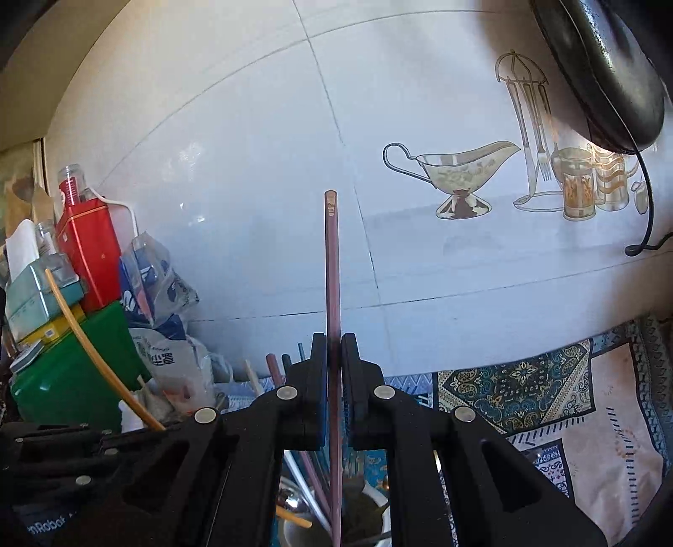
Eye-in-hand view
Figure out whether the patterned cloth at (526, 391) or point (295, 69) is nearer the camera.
Going with point (295, 69).
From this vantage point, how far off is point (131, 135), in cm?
Roughly 26.1cm from the viewpoint.
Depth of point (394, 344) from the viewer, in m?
It's about 0.291m away.
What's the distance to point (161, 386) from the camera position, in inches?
10.4in.
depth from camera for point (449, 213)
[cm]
Roughly 21.6cm.
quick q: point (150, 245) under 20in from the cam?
yes
